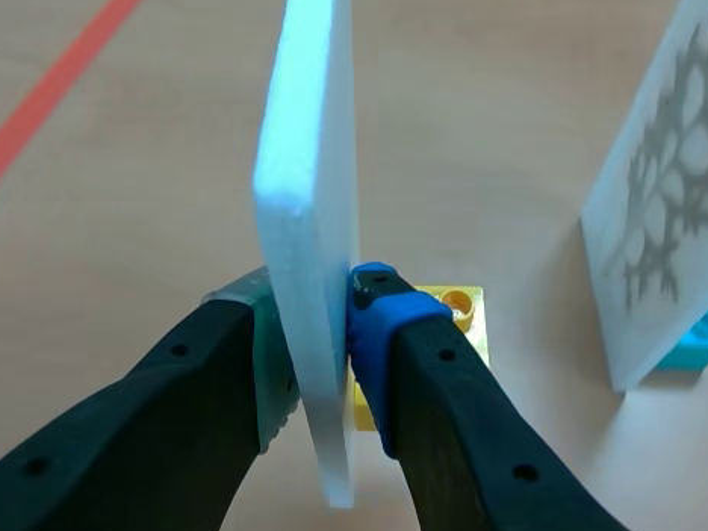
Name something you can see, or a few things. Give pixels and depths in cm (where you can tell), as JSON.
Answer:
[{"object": "fern card", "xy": [304, 136], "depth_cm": 7.0}, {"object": "yellow block", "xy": [457, 312]}, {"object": "blue block", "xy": [692, 345]}]

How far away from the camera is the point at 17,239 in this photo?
274 mm

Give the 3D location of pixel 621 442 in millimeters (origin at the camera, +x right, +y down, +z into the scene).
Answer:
(97, 64, 209)

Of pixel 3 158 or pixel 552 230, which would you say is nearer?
pixel 552 230

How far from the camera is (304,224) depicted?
0.069 meters

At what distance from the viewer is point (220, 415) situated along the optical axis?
94 mm

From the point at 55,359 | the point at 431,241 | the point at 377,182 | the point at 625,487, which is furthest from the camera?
the point at 377,182

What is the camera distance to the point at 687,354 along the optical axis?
0.701 feet

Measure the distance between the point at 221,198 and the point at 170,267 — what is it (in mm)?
44

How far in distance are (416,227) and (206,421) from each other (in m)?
0.194

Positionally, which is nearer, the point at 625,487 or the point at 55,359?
the point at 625,487

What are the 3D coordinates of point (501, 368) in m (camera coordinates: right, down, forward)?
(0.058, 0.040, 0.228)

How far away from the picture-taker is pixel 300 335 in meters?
0.088

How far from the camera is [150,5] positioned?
39.2cm

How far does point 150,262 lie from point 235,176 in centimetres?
6.1

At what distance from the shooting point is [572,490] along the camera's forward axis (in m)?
0.061

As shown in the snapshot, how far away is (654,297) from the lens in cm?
19.0

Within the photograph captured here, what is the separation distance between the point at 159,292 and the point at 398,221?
4.31 inches
